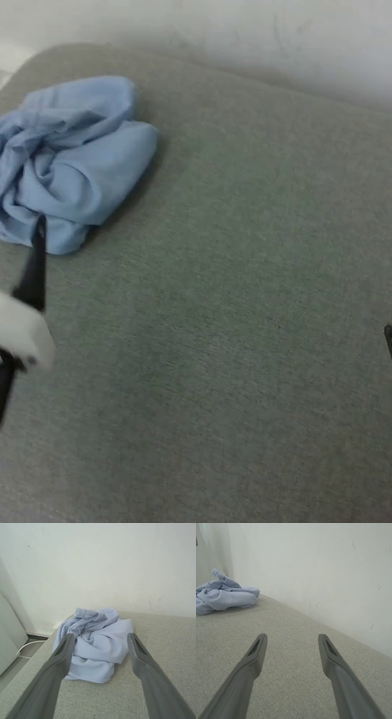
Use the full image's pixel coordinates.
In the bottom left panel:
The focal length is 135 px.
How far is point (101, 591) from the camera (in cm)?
61.9
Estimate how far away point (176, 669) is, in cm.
24.6
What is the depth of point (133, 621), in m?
0.405
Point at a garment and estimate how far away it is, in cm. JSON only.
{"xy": [95, 646], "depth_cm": 25.7}
